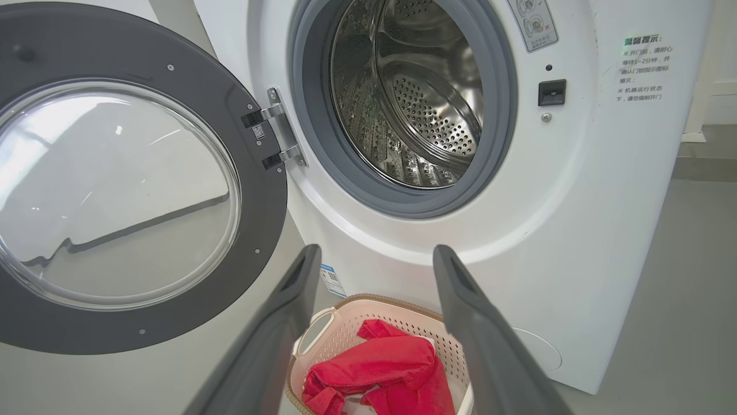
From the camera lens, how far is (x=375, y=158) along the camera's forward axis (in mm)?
602

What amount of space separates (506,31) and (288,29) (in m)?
0.264

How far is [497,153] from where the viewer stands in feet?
0.973

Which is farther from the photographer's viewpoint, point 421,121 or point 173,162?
point 421,121

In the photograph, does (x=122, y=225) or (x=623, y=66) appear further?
(x=122, y=225)

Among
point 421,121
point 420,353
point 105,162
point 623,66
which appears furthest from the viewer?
point 421,121

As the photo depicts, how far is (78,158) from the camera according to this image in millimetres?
312

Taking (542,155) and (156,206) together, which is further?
(156,206)

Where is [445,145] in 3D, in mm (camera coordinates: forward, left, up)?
(637, -174, 140)

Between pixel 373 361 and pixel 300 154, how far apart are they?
34.2 cm

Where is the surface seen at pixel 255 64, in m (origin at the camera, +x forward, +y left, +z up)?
(0.409, 0.169, 0.211)

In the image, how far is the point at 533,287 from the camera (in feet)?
1.099

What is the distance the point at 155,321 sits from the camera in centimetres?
43.0

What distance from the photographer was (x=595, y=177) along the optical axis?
241 mm

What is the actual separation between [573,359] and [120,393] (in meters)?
0.877

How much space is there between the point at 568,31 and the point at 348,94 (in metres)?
0.387

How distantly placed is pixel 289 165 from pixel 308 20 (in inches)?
8.88

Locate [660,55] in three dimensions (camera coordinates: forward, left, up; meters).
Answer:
(0.181, -0.200, 0.105)

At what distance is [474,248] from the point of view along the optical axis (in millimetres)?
382

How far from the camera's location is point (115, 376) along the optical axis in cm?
63.6

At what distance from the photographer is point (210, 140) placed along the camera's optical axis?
390 millimetres

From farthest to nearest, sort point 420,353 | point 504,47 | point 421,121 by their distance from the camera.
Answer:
point 421,121, point 420,353, point 504,47

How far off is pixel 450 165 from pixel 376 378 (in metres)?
0.440
